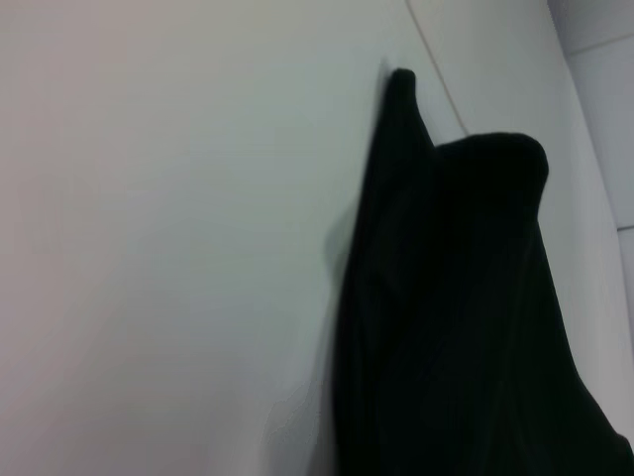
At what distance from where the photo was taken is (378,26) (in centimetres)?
28.2

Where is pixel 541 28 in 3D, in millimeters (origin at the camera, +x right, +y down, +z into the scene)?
(276, -256, 730)

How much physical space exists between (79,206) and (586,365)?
1.902 ft

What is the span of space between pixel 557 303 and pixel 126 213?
444 mm

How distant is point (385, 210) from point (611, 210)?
0.984m

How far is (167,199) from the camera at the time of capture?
0.144 meters

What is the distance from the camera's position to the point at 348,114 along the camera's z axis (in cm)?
23.9

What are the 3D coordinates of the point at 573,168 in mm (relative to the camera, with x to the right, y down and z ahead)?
(327, -92, 759)

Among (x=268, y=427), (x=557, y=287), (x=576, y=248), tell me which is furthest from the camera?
(x=576, y=248)

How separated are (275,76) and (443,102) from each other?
17.6cm

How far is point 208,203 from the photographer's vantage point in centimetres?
15.7

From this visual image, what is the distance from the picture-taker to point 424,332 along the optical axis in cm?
24.2

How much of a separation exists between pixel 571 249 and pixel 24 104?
0.623 m

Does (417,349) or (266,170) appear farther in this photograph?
(417,349)

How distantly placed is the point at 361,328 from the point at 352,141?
75 millimetres

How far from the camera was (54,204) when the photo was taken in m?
0.118

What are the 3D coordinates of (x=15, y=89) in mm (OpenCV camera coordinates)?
(-55, -29, 115)

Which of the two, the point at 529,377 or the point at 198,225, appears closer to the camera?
the point at 198,225

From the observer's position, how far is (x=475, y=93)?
40.9cm

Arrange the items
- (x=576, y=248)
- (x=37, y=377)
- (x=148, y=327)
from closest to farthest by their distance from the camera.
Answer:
(x=37, y=377) → (x=148, y=327) → (x=576, y=248)

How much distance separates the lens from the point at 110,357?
0.123 metres

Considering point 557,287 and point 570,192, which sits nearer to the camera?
point 557,287

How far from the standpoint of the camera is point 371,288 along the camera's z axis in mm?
223
